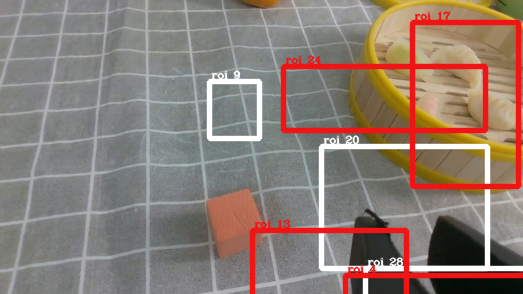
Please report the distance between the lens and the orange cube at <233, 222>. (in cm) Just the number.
27.4
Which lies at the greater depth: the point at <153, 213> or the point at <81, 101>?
point at <81, 101>
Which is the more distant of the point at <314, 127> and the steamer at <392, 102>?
point at <314, 127>
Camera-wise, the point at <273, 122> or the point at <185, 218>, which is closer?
point at <185, 218>
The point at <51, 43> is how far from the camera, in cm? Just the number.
41.7
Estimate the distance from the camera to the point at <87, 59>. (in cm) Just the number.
40.7
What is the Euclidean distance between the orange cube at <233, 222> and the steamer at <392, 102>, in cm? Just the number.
17.7
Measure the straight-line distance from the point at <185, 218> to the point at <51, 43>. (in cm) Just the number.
27.1
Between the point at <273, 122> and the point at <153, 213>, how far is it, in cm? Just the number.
14.9
